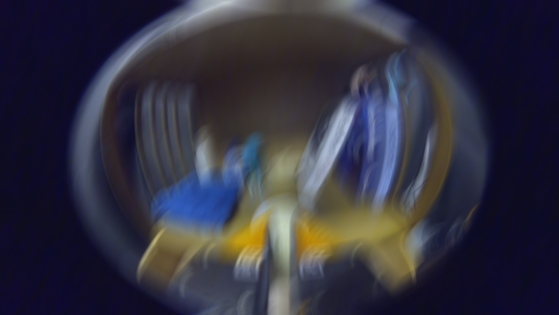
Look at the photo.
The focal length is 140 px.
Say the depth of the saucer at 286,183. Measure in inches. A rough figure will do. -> 15
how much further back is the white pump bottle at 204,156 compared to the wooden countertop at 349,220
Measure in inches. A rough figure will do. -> 6
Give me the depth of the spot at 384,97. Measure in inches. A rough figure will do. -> 8
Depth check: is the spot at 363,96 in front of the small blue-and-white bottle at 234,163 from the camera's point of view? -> yes
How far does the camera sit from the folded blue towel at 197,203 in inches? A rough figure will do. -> 9
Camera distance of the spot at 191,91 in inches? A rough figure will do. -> 14
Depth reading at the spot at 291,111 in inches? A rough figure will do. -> 16
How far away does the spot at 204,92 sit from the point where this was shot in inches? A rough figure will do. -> 15
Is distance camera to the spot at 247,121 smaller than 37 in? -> yes
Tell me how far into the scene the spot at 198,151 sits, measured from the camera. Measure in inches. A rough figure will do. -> 16
